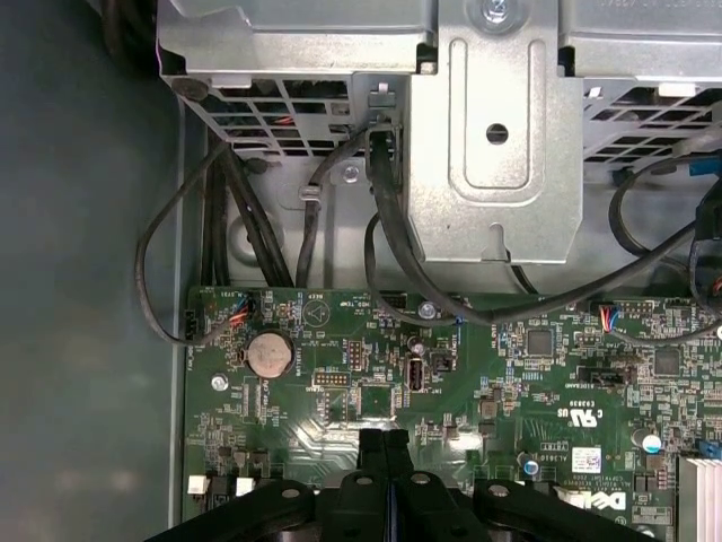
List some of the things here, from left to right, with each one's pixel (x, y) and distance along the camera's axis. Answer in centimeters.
black cable: [130, 52]; 14.2 cm
black cable: [207, 258]; 21.9 cm
black cable: [219, 195]; 22.1 cm
black cable: [237, 175]; 21.1 cm
black cable: [266, 265]; 21.5 cm
silver metal bracket: [307, 192]; 21.8 cm
black cable: [354, 145]; 18.2 cm
black cable: [376, 295]; 20.2 cm
black cable: [392, 218]; 13.5 cm
silver metal bracket: [395, 130]; 14.3 cm
silver metal bracket: [493, 139]; 12.5 cm
black cable: [518, 271]; 20.8 cm
green circuit board: [557, 398]; 20.3 cm
black cable: [619, 230]; 19.1 cm
black cable: [703, 300]; 19.6 cm
black cable: [711, 329]; 20.0 cm

